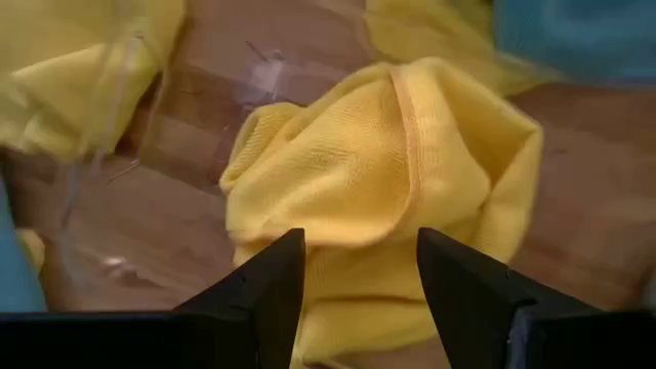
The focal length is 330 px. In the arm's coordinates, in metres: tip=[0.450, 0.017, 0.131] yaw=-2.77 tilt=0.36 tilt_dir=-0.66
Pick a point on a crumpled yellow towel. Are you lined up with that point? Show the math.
Crumpled yellow towel: pixel (379, 175)
Where the gripper would land: (374, 223)
Gap right in the image ≈ 0.002 m
Gap up in the image ≈ 0.021 m
Image right, in the arm's axes = (cos(yaw), sin(yaw)) = (cos(-2.77), sin(-2.77)) = (-0.932, -0.363)
Image up, in the arm's axes = (-sin(yaw), cos(yaw)) = (0.363, -0.932)
Move = gap right × image right + gap up × image up = 0.002 × (-0.932, -0.363) + 0.021 × (0.363, -0.932) = (0.006, -0.020) m
New position = tip + move = (0.450, 0.017) + (0.006, -0.020) = (0.456, -0.003) m
Length of the move = √(0.006² + (-0.020)²) = 0.021 m
Lined up (within 0.02 m)? 0.021 ≥ 0.02, so no
